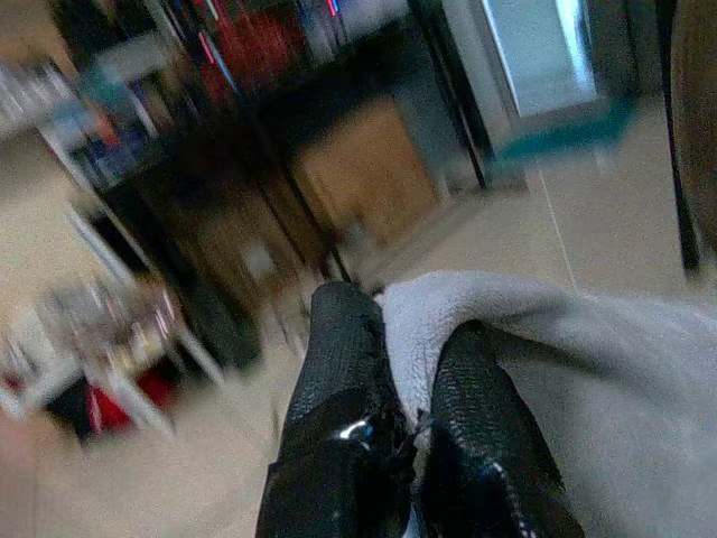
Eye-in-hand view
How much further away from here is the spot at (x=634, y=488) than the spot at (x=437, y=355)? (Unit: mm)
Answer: Relative to the spot at (x=437, y=355), the spot at (x=634, y=488) is further back by 25 millimeters.
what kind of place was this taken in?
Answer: It's an indoor room with a light tiled floor and cluttered furniture.
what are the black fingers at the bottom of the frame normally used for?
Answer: They're used to grip and hold objects.
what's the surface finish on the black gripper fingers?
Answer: fine ridged texture
